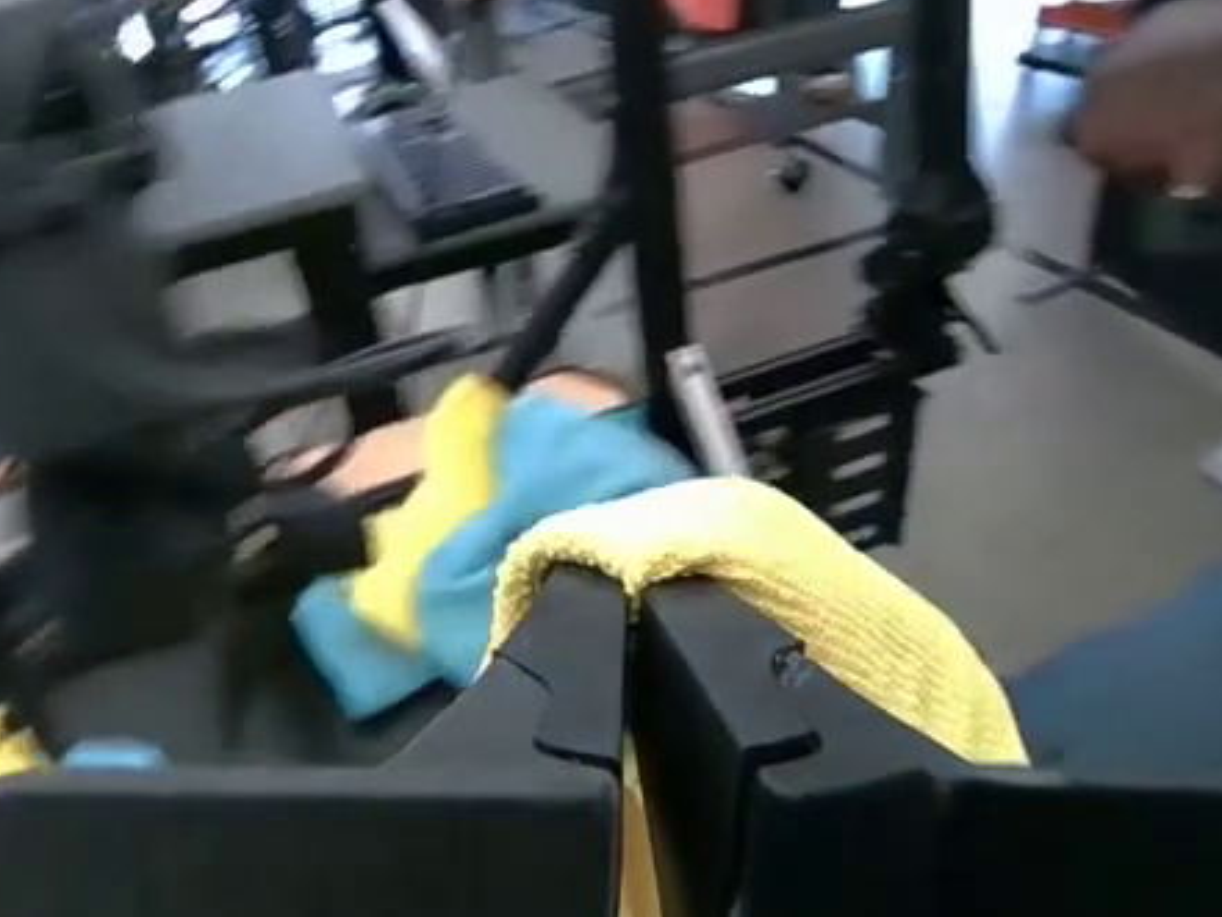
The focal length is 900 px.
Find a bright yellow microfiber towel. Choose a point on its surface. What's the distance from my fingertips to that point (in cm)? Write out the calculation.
Where the fingertips would meet: at (622, 598), depth ≈ 11.0 cm
Bright yellow microfiber towel: at (455, 488), depth ≈ 59.9 cm
Forward = object depth - fingertip depth = 59.9 - 11.0 = 48.9 cm
Right of the fingertips ≈ -6.6 cm
Down from the fingertips ≈ 1.2 cm
Distance = √(forward² + right² + down²) = √(48.9² + (-6.6)² + 1.2²) = 49.4 cm
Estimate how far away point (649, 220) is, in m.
0.607
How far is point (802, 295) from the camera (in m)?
2.565
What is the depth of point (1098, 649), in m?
0.792
